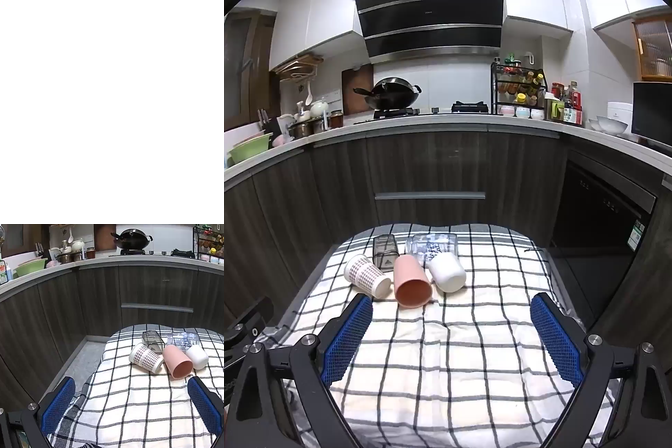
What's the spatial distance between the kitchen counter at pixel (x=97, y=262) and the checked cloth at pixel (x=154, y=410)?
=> approximately 102 cm
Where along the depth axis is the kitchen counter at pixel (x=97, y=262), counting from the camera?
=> approximately 95 cm
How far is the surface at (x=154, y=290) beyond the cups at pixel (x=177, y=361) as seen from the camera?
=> approximately 61 cm
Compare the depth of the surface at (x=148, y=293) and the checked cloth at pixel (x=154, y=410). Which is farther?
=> the surface at (x=148, y=293)
